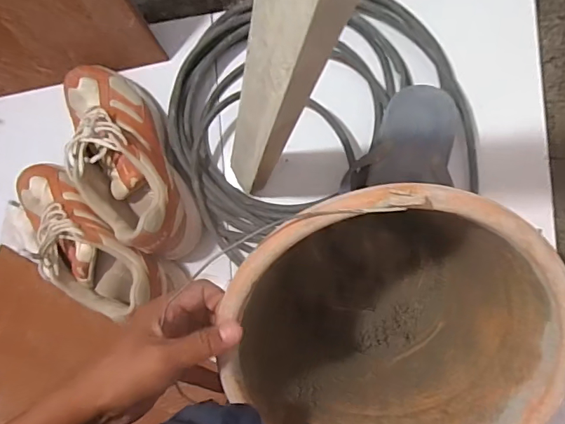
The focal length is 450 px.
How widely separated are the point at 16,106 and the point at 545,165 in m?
0.72

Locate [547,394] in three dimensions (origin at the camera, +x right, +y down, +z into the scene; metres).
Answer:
(0.216, 0.150, 0.368)

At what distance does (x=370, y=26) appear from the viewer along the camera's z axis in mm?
569

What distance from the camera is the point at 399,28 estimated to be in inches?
22.41

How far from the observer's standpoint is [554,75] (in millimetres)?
563

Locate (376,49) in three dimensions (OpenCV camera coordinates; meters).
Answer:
(0.115, -0.199, 0.576)

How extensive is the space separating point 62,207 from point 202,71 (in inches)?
9.90

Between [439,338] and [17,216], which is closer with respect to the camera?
[439,338]

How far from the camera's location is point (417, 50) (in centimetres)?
57.1

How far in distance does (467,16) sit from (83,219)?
0.54 metres

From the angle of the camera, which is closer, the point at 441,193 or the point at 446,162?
the point at 441,193

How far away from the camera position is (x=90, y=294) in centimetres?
53.7

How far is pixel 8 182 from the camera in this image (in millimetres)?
687

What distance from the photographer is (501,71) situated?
1.889 feet

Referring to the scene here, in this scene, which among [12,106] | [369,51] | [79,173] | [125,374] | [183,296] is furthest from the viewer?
[12,106]

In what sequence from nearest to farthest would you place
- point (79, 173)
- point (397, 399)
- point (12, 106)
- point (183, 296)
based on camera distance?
1. point (183, 296)
2. point (397, 399)
3. point (79, 173)
4. point (12, 106)

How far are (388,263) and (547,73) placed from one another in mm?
296

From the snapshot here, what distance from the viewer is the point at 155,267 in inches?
21.40

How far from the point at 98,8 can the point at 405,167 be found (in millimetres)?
411

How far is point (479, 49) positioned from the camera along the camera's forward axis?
0.58 m

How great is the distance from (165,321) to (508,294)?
1.020 feet

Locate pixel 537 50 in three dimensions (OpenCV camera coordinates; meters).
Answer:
(0.305, -0.192, 0.568)

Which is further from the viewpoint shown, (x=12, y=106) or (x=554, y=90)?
(x=12, y=106)
